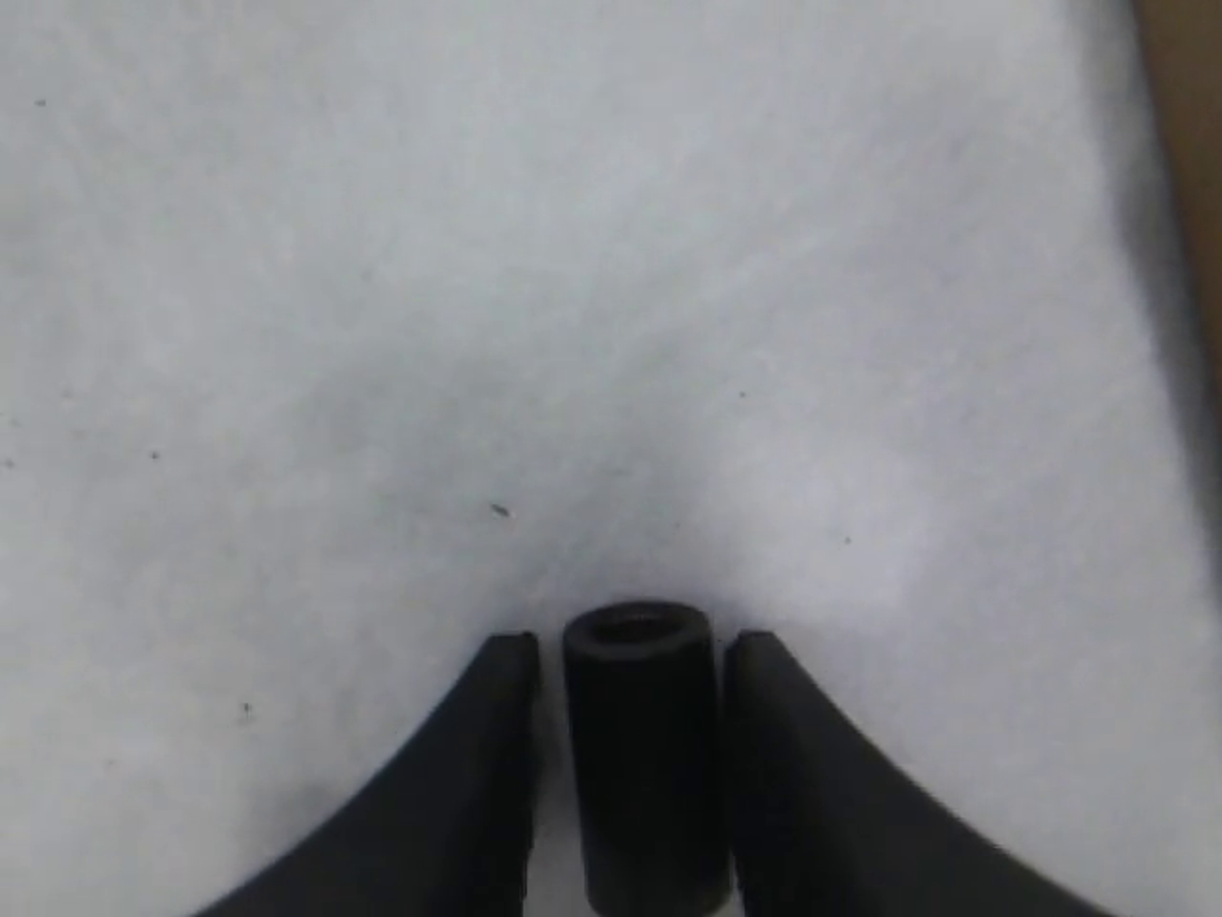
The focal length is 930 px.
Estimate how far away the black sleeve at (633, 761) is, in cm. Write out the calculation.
Physical size ≈ 1.7 cm
Endpoints: (572, 766), (719, 755)
Size in pixels = √((719 − 572)² + (766 − 755)²) = 147 px
Depth = focal length × physical size / size in pixels = 930 × 1.7 / 147 = 10.8 cm
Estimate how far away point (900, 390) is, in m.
0.116
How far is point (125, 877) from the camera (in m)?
0.123
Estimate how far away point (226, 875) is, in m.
0.124
